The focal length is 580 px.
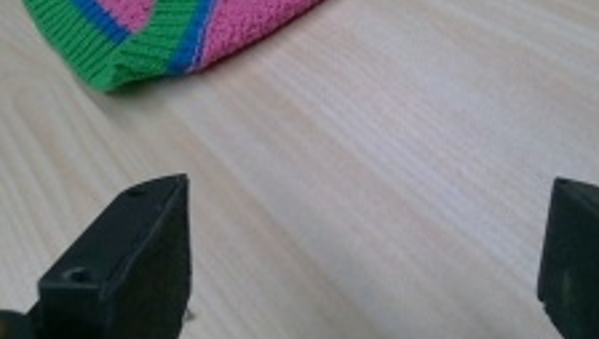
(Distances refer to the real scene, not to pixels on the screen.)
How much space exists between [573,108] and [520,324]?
0.058m

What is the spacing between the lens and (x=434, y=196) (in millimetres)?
145

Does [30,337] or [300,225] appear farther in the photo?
[300,225]

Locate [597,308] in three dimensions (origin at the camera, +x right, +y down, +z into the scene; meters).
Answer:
(0.042, 0.020, 0.081)

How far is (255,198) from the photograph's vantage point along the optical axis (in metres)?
0.161

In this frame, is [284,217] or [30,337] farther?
[284,217]

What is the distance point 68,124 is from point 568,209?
164 millimetres

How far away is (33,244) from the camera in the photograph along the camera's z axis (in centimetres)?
17.6

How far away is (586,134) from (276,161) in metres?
0.081

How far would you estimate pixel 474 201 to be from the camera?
5.57 inches

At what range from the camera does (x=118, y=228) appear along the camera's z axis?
0.080 metres

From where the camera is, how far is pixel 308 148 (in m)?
0.164

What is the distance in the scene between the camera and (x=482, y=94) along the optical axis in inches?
6.16

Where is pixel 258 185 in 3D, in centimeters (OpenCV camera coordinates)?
(-1.1, 0.4, 16.3)

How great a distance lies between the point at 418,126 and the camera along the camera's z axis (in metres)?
0.157

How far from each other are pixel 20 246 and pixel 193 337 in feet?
0.227

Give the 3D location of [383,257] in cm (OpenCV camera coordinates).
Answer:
(2.1, 2.1, 14.1)

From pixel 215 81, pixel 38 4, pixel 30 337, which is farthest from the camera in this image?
pixel 38 4

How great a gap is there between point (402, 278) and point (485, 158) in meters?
0.038

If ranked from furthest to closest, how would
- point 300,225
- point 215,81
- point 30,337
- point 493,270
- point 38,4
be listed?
point 38,4 → point 215,81 → point 300,225 → point 493,270 → point 30,337

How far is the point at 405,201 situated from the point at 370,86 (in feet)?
0.130

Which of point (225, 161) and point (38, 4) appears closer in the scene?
point (225, 161)

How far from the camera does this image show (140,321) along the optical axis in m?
0.075
